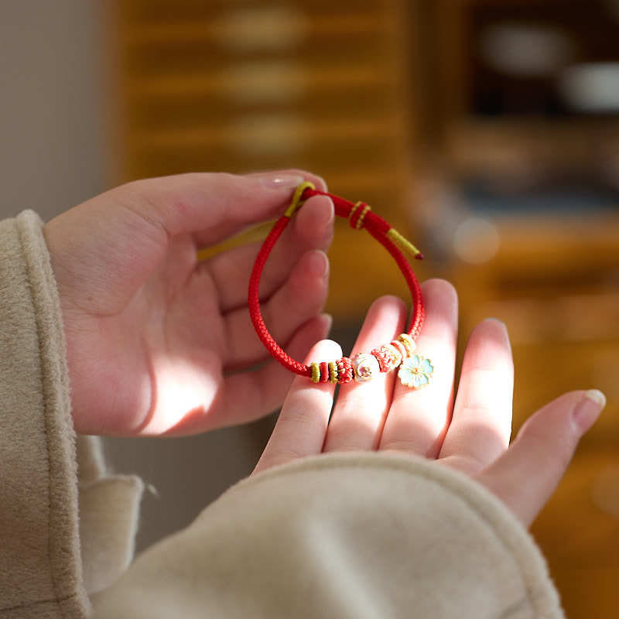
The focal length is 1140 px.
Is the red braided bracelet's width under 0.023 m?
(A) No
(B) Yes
A
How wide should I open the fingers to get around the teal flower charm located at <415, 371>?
0.011 m.
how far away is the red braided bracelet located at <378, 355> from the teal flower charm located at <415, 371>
0.014 m.
